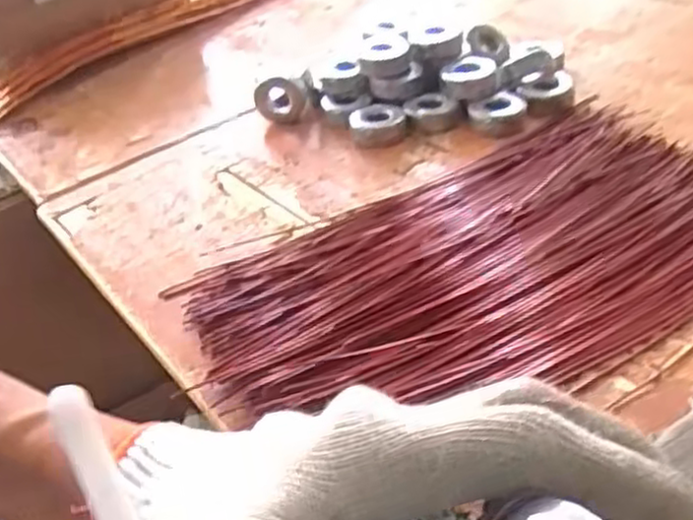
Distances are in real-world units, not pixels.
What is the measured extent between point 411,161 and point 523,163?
10.0 cm

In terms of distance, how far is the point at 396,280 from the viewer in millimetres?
531

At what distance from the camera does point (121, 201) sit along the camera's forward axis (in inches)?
27.06

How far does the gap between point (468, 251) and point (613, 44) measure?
0.400 meters

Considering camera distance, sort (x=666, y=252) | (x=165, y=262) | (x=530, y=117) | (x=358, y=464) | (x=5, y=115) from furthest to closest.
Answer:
(x=5, y=115), (x=530, y=117), (x=165, y=262), (x=666, y=252), (x=358, y=464)

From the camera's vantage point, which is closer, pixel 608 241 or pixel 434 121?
pixel 608 241

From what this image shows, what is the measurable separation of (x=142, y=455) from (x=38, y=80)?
79.3cm

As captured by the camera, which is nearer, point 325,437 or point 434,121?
point 325,437

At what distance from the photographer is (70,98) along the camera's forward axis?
90.6 cm

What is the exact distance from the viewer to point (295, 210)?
2.100 ft

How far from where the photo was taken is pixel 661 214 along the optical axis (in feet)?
1.840

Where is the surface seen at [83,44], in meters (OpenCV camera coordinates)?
(-0.349, -0.285, 0.968)

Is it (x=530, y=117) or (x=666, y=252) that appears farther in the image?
(x=530, y=117)

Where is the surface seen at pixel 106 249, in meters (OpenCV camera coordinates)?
(-0.210, -0.009, 0.635)

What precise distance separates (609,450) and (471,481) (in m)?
0.040

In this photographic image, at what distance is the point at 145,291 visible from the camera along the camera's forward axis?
57.8cm

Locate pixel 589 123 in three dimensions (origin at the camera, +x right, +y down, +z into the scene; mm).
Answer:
(209, -118, 677)

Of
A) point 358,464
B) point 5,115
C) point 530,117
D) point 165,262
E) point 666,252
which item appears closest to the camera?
point 358,464

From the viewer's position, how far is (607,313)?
495 millimetres

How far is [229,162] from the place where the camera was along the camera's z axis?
2.378 ft

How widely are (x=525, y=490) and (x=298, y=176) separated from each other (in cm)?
49.7

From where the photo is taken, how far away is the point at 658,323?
48.8cm

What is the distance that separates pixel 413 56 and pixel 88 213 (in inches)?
13.68
